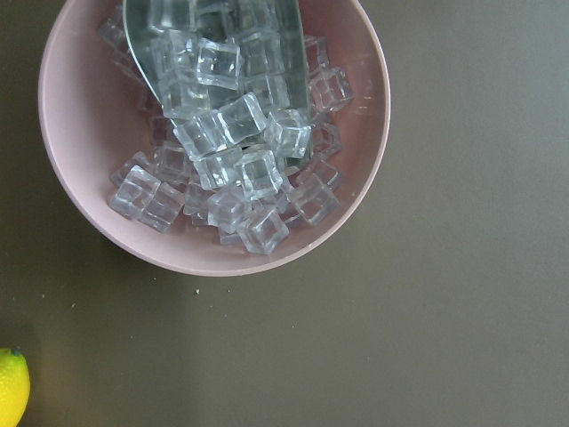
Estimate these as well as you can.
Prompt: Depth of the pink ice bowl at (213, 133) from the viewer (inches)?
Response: 9.7 in

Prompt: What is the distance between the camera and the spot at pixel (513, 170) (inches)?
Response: 13.9 in

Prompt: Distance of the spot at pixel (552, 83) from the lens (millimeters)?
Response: 352 mm

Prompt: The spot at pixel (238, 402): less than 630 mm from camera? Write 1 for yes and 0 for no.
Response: 1

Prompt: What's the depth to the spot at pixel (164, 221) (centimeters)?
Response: 27.4 cm

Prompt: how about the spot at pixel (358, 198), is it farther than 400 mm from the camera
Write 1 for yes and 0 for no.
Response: 0

